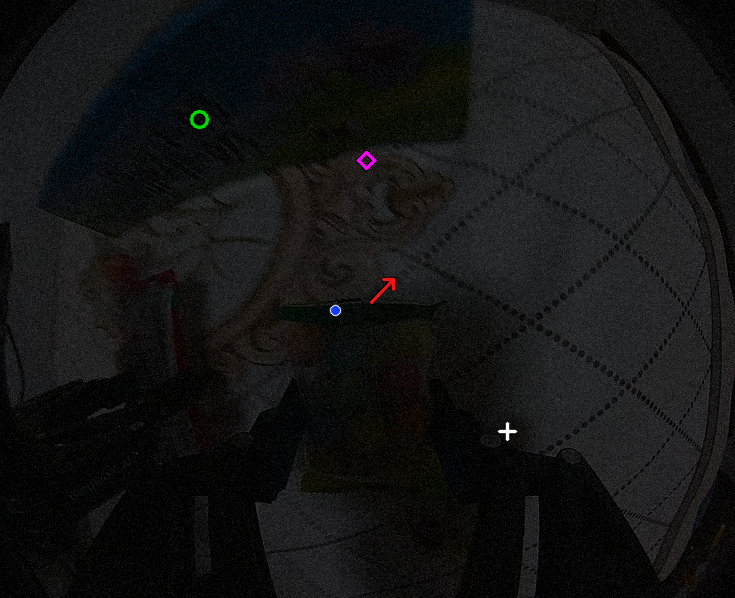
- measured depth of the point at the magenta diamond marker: 14 centimeters
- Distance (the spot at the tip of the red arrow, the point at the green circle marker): 14 centimeters
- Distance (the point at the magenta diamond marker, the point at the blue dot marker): 9 centimeters
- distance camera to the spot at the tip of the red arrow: 13 centimeters
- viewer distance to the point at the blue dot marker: 10 centimeters
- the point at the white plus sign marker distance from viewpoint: 11 centimeters
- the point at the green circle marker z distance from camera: 11 centimeters
